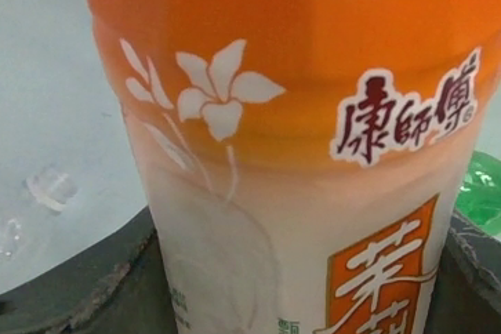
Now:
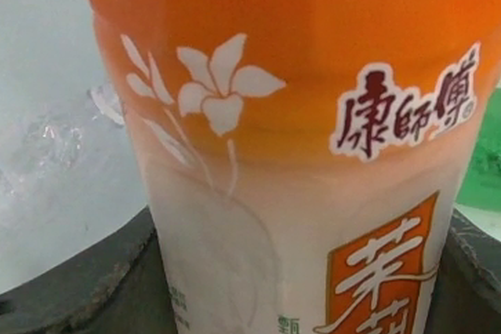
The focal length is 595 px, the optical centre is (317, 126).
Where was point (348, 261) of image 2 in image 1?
moved
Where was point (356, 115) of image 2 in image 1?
moved
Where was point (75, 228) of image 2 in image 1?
hidden
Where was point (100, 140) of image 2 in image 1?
[37, 228]
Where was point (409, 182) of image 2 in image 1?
moved
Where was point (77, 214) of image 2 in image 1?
hidden
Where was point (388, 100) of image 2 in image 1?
moved
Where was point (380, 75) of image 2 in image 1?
moved
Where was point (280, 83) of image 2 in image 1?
moved
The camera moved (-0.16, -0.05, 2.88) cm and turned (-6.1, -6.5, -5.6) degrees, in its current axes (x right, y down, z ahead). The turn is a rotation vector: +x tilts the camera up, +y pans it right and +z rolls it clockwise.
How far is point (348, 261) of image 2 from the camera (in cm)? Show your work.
In image 1: it moved, so can't triangulate
Depth by eye ≈ 8.6 cm
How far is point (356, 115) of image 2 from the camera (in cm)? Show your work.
In image 1: it moved, so can't triangulate
Depth by eye ≈ 6.8 cm
